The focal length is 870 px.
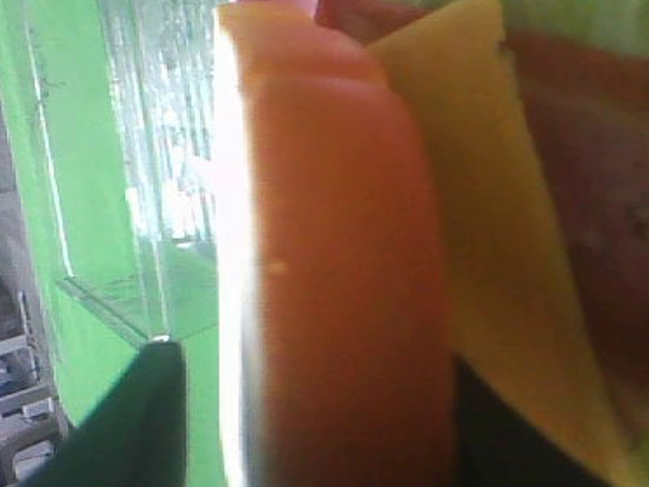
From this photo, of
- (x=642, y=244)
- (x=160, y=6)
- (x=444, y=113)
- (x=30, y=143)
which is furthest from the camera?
(x=30, y=143)

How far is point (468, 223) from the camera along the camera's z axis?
145mm

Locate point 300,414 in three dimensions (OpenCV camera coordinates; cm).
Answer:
(-0.2, 1.7, 8.6)

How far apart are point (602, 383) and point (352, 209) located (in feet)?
0.22

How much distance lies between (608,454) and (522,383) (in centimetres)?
1.6

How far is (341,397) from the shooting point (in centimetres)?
8.7

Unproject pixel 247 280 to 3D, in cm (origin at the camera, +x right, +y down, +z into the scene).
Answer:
(-0.8, 0.4, 8.7)

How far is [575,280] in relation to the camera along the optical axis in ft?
0.45

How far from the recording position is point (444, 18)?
0.14 m

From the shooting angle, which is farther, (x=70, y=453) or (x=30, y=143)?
(x=30, y=143)

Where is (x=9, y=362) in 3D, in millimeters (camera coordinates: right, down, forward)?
(-1704, 643, 4693)

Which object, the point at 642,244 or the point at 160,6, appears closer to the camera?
the point at 642,244

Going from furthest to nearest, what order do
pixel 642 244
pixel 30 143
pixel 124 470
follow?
pixel 30 143
pixel 642 244
pixel 124 470

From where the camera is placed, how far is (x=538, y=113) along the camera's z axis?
5.31 inches

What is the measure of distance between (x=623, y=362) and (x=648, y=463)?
0.02 metres

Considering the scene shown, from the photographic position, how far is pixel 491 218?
142 mm

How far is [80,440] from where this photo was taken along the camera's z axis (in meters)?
0.09

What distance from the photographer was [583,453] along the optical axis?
0.14 m

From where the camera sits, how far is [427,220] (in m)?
0.09

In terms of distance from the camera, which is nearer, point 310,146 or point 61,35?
point 310,146
